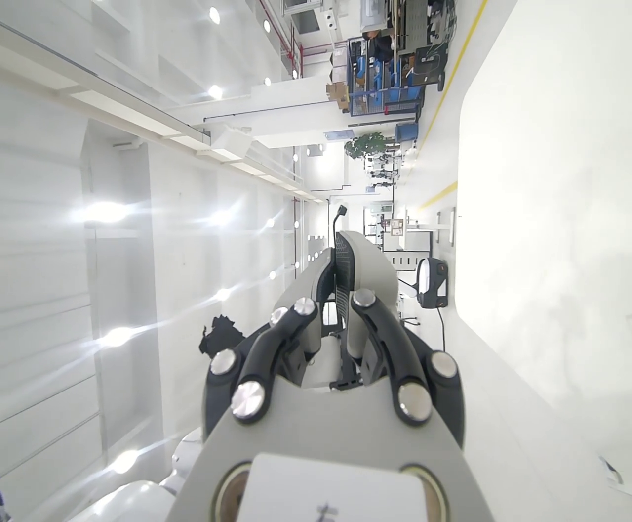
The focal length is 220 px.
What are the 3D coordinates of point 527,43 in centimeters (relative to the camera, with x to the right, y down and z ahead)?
(28.6, -29.8, 32.6)

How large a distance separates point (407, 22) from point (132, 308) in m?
6.220

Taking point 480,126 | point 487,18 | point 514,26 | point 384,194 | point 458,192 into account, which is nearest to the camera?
point 514,26

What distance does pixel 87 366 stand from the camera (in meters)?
3.279

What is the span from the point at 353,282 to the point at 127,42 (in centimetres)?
585.8

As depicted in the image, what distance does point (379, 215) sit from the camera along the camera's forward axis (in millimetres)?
7033

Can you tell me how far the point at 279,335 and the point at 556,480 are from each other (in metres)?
1.934

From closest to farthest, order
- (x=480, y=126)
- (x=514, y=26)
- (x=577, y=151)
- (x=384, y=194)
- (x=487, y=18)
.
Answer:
1. (x=577, y=151)
2. (x=514, y=26)
3. (x=480, y=126)
4. (x=487, y=18)
5. (x=384, y=194)

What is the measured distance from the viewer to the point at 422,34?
3.056 metres

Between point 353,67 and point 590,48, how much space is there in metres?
5.104

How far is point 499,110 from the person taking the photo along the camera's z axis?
405 millimetres

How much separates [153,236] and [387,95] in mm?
5105

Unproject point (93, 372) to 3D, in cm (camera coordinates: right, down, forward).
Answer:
(-367.8, 195.9, 334.1)

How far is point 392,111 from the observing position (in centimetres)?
458.7

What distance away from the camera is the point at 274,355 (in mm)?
73

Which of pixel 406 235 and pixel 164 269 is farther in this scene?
pixel 164 269

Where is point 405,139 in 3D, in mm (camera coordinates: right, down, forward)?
(1583, -2356, 4940)

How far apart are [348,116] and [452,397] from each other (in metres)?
5.279

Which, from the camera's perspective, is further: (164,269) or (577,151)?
(164,269)

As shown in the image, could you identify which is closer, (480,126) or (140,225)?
(480,126)

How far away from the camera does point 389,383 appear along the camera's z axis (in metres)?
0.065

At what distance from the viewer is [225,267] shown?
17.266 ft

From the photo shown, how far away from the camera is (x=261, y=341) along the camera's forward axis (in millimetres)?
76
